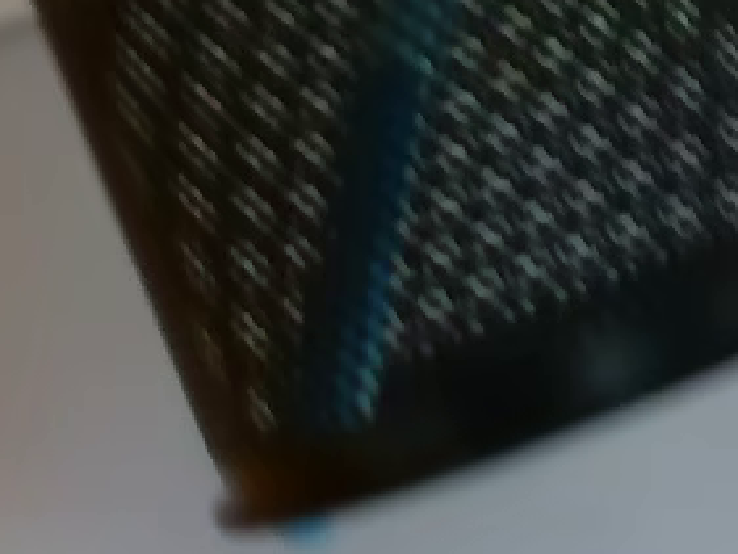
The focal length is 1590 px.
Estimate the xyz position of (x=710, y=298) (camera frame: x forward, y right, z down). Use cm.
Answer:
(14.9, 3.2, 0.2)

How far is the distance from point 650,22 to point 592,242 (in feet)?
0.075

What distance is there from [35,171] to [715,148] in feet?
0.739

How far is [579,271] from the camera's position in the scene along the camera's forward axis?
0.149m

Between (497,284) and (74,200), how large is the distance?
219 mm

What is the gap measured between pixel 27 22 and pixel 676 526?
0.197 metres

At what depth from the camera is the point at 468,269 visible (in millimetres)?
149

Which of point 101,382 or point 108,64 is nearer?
point 108,64

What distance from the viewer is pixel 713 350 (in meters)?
0.148

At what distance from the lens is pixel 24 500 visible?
340 mm

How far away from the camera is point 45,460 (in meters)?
0.343

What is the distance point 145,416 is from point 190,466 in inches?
0.58

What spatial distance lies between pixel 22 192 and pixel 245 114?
20.5 centimetres

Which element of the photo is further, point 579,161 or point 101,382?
point 101,382

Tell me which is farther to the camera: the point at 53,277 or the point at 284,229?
the point at 53,277

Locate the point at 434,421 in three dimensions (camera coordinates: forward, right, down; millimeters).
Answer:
(150, 6, 14)

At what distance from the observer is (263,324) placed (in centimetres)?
15.7

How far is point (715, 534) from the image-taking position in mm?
399

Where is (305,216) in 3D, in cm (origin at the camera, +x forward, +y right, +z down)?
(15.3, -0.6, -0.6)

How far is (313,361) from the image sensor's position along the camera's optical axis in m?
0.155

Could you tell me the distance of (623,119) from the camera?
0.494 ft
